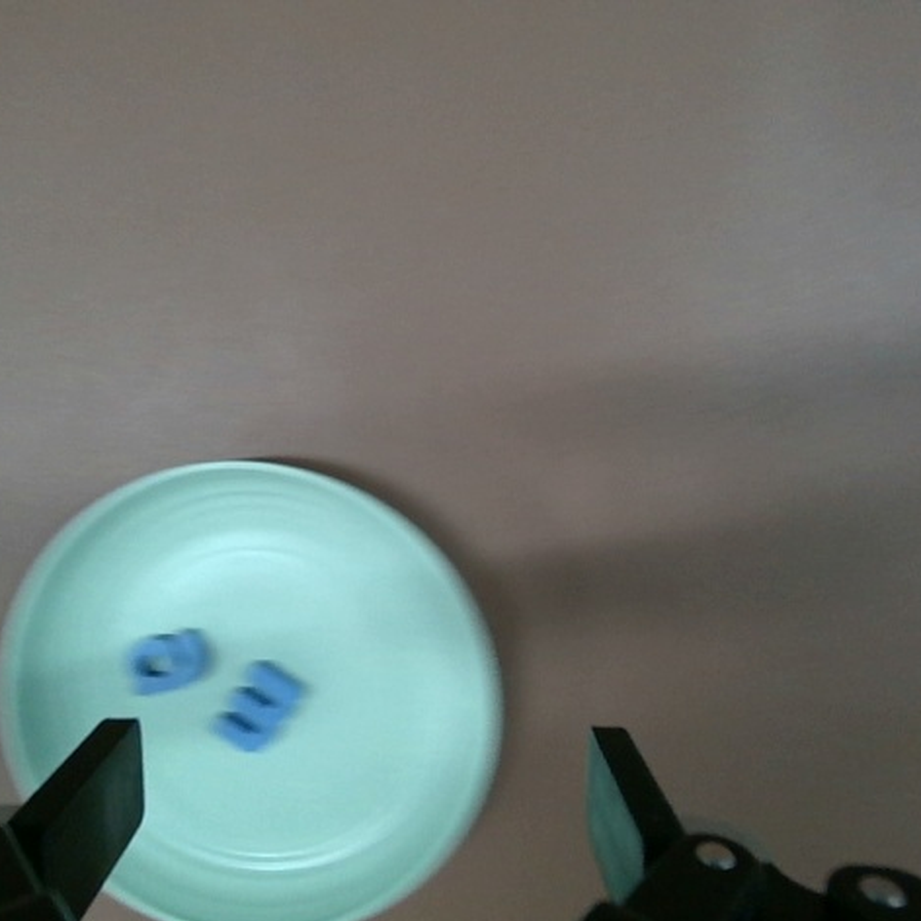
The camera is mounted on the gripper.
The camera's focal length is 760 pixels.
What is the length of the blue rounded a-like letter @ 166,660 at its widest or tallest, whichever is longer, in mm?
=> My estimate is 34 millimeters.
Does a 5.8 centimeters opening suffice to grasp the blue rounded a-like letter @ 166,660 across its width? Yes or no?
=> yes
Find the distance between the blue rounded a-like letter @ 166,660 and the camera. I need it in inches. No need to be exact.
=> It's about 13 inches away.
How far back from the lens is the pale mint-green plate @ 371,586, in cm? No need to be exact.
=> Looks like 31 centimeters.
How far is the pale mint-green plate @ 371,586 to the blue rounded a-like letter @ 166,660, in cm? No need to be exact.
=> Estimated: 9 centimeters.
